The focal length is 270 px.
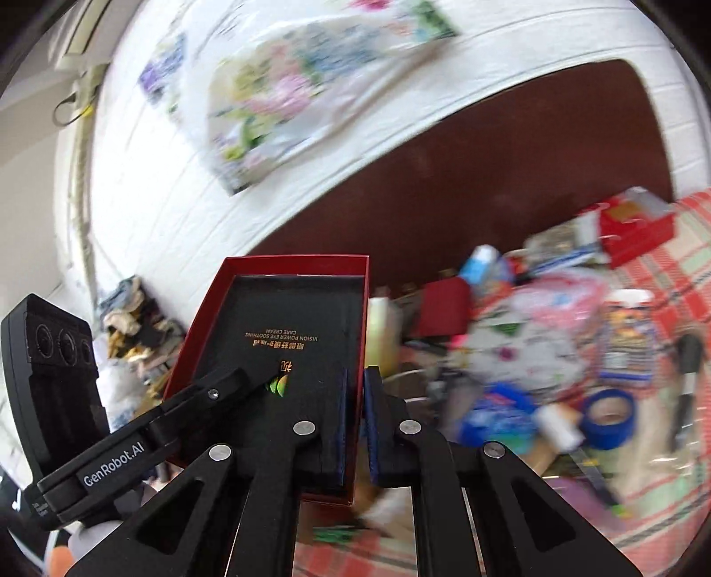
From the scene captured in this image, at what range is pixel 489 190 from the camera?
32.1 centimetres

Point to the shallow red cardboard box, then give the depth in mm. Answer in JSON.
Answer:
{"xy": [285, 337], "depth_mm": 147}

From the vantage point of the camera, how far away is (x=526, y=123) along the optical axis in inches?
9.55

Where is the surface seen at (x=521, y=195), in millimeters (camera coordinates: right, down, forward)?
(231, -151, 306)

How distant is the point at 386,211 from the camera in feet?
1.294

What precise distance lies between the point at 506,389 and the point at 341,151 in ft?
1.262

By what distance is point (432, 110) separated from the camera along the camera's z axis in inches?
11.81

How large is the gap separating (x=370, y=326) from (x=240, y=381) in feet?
0.733

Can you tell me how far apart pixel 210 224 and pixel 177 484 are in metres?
0.602

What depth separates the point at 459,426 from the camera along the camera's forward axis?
7.67 inches

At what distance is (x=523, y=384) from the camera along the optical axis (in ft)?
0.670

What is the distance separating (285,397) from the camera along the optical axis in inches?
5.02

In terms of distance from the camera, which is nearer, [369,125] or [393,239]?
[369,125]

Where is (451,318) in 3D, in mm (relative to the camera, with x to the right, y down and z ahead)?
(122, 19, 328)

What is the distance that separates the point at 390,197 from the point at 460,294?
0.171 meters

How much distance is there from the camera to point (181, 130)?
35.6cm

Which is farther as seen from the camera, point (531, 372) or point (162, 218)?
point (162, 218)

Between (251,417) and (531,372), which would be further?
(531,372)
